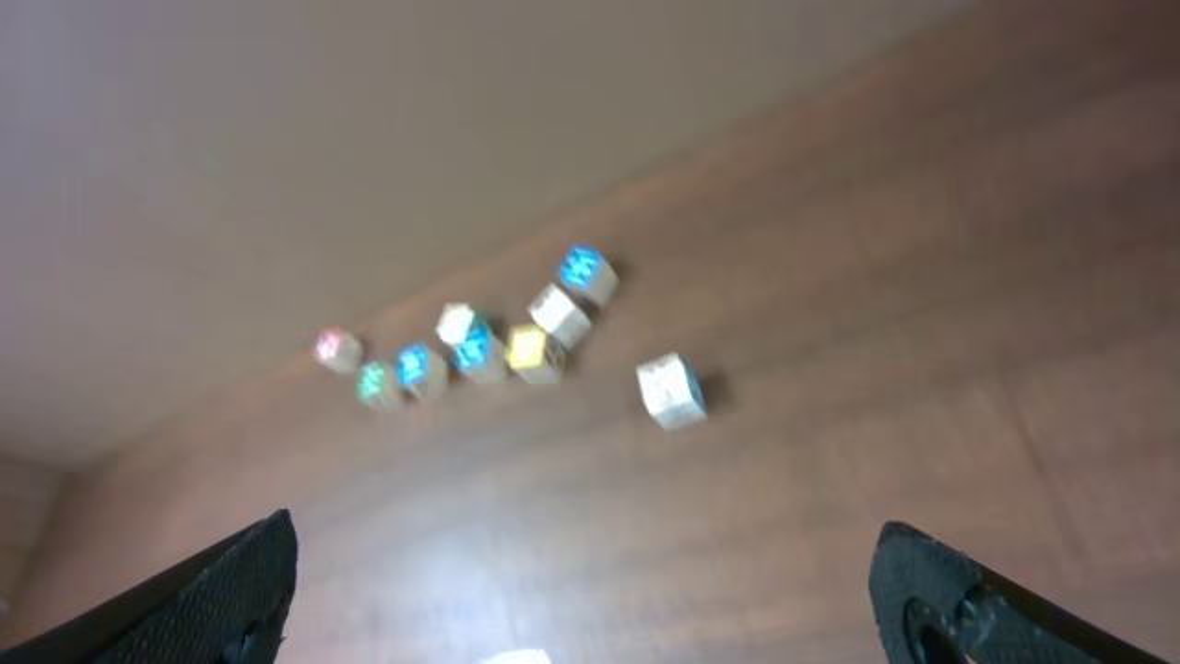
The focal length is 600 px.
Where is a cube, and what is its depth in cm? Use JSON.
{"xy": [670, 386], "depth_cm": 38.7}
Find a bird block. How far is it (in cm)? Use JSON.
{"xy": [587, 275], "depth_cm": 47.7}
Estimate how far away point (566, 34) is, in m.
0.44
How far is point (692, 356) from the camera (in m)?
0.42
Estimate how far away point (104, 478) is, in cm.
80.3
